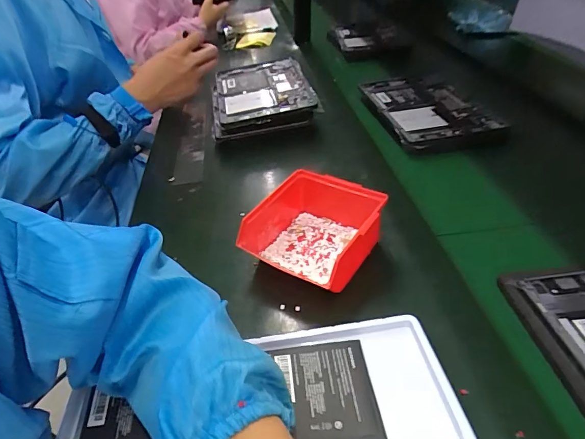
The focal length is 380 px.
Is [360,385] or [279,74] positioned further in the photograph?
[279,74]

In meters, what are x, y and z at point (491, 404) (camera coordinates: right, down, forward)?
(0.160, 0.150, 0.327)

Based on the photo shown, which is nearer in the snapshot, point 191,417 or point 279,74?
point 191,417

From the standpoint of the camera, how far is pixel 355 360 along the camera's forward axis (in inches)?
13.69

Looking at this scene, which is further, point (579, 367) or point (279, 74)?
point (279, 74)

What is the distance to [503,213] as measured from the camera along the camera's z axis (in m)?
0.68

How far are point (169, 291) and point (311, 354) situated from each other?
0.465 feet

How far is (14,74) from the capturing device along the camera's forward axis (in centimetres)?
49.5

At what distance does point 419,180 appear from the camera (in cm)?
65.3

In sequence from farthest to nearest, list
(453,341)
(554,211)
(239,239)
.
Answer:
(554,211)
(239,239)
(453,341)

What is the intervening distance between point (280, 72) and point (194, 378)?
2.237ft

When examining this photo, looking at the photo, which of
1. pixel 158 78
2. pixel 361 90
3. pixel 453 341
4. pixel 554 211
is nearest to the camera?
pixel 453 341

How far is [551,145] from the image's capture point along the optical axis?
647 millimetres

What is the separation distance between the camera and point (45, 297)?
220 millimetres

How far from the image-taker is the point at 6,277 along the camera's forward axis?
204mm

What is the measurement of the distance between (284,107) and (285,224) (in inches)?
10.04

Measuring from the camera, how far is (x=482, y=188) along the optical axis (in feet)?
2.15

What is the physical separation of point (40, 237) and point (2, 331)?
6.9 centimetres

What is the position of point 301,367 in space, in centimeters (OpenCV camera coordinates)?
(0.7, 13.1, 34.3)

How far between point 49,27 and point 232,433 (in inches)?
23.89

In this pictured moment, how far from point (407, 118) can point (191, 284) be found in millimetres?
536

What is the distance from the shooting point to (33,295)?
0.21 meters

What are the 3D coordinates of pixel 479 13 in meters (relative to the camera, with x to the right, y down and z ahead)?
(0.761, -0.844, 1.645)
